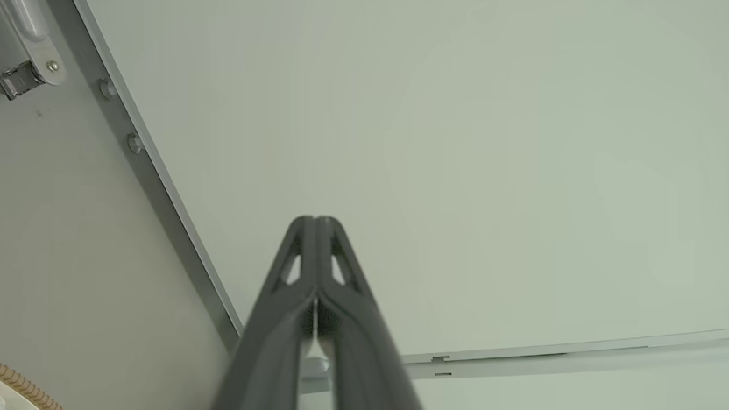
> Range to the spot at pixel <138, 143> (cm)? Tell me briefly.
Somewhere near 69.6 cm.
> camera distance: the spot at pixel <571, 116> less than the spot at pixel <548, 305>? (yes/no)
yes
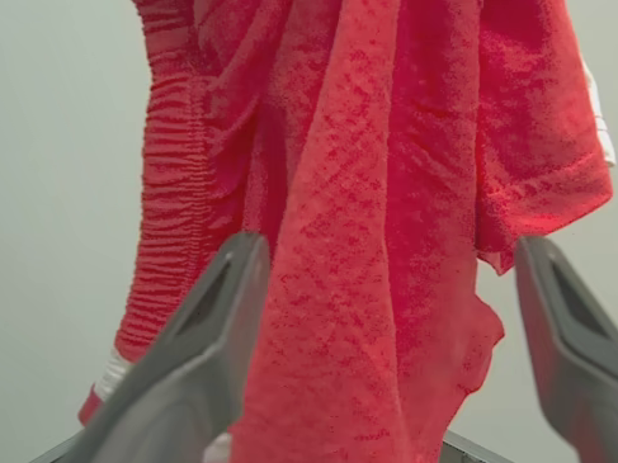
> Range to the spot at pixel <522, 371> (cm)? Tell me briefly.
Somewhere near 65.0 cm.
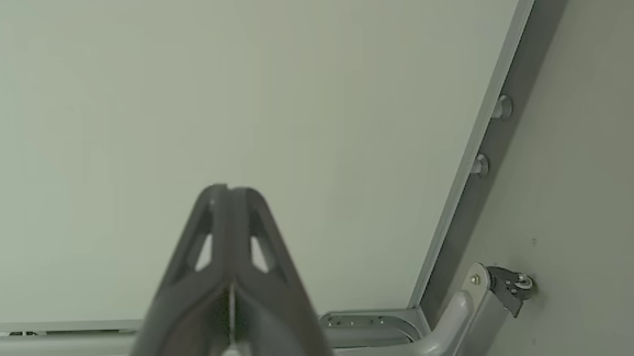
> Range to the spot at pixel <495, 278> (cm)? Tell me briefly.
Somewhere near 76.5 cm.
